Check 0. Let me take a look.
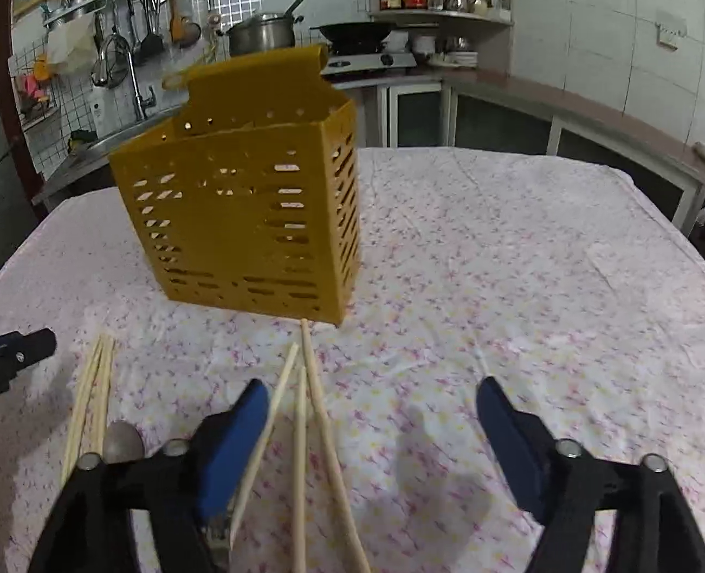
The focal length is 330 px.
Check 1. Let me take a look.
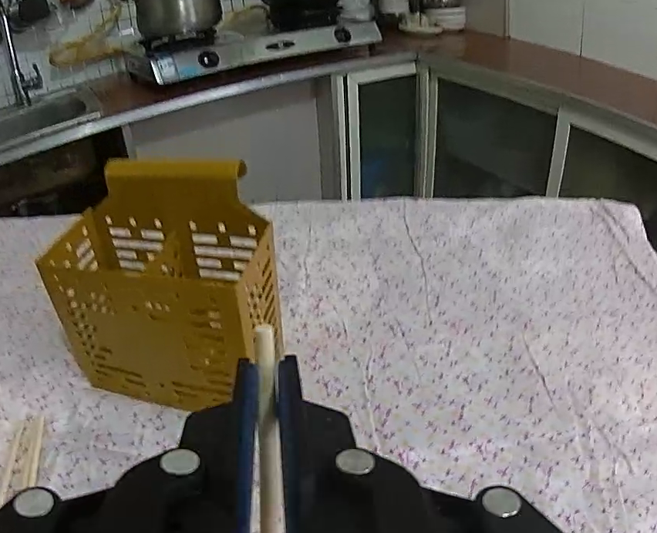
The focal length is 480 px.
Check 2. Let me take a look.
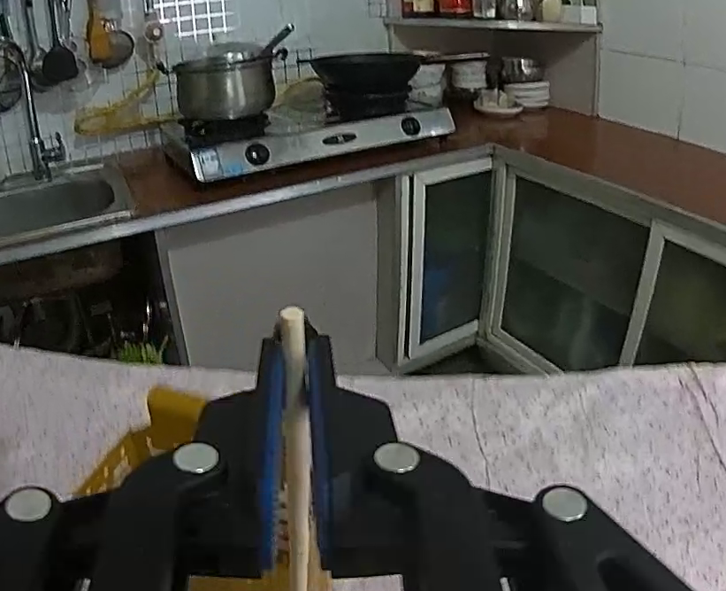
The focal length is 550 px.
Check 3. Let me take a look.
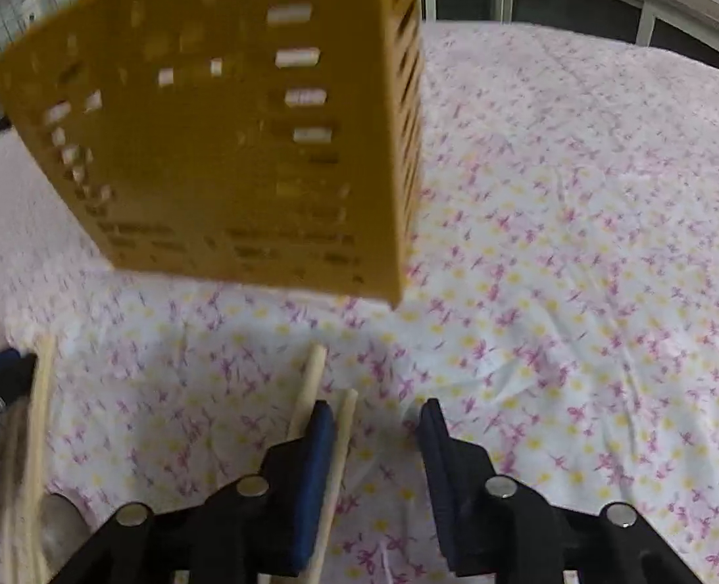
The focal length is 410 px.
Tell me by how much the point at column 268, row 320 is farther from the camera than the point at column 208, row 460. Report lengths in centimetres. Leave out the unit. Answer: 3.0
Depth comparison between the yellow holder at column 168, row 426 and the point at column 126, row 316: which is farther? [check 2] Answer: point at column 126, row 316
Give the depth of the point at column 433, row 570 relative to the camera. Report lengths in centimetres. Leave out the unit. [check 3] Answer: 9.9
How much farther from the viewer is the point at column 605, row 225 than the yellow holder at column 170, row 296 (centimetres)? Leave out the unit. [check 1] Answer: 25.2
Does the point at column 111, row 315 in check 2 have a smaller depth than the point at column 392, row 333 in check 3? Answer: No.
